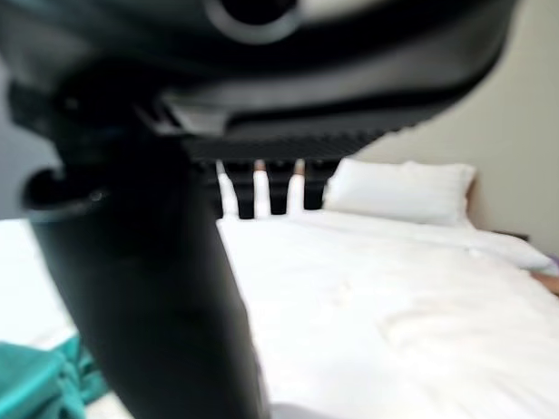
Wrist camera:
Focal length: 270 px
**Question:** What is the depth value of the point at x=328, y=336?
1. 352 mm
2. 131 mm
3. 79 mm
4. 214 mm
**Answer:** 1. 352 mm

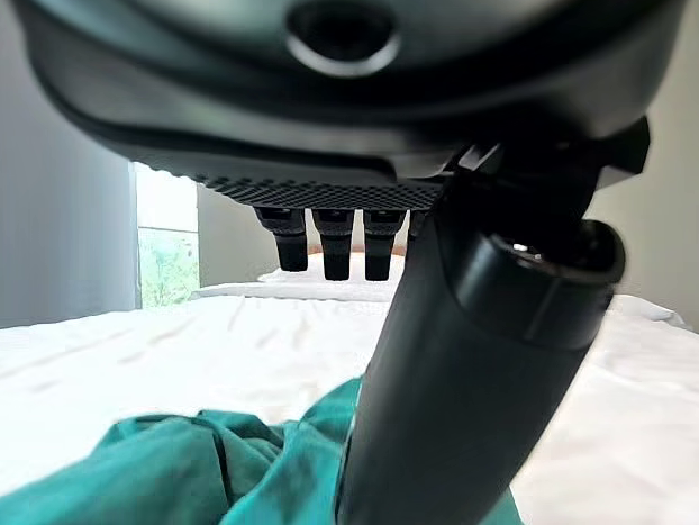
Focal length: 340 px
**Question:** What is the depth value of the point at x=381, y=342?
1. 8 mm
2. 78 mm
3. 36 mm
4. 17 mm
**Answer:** 2. 78 mm

